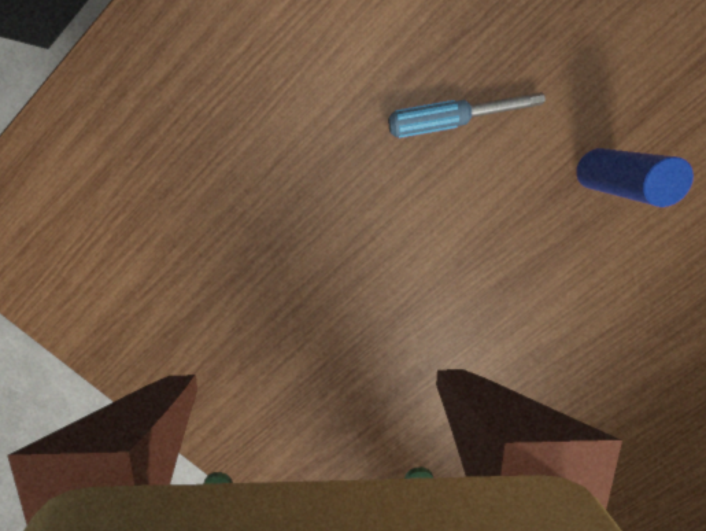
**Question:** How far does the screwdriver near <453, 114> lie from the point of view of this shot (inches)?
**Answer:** The depth is 13.2 in.

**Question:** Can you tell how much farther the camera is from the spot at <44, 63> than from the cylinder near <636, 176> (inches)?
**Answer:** by 24.9 in

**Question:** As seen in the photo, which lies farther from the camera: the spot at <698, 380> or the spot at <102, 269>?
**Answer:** The spot at <698, 380> is further.

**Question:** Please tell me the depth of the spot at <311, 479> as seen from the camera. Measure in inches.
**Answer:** Looks like 17.1 in.

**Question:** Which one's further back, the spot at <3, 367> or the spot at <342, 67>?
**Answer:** It would be the spot at <3, 367>.

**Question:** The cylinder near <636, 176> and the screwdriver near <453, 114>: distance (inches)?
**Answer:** roughly 4.7 in

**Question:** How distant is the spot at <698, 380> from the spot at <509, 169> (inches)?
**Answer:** approx 10.4 in

